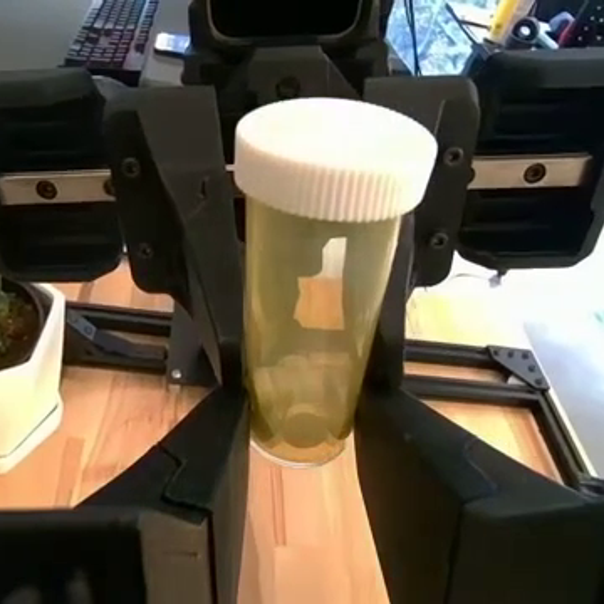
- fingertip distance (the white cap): 6 cm
